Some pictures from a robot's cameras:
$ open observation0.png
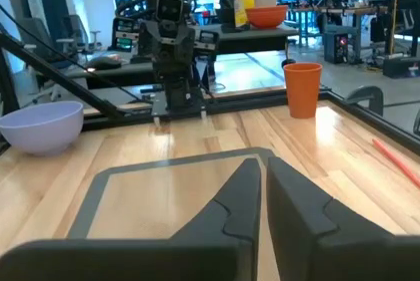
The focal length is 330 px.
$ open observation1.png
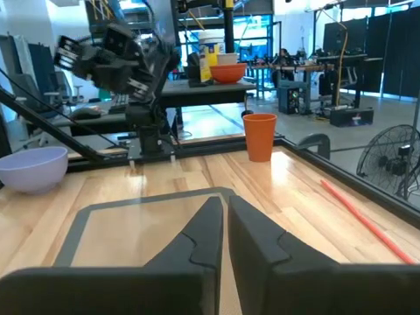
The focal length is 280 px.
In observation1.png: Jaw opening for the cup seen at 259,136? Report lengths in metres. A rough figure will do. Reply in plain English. The span of the cup seen at 259,136 from edge to edge is 0.07 metres.
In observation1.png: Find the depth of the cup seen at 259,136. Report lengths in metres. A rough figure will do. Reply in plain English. Seen from the camera, the cup seen at 259,136 lies at a depth of 0.68 metres.
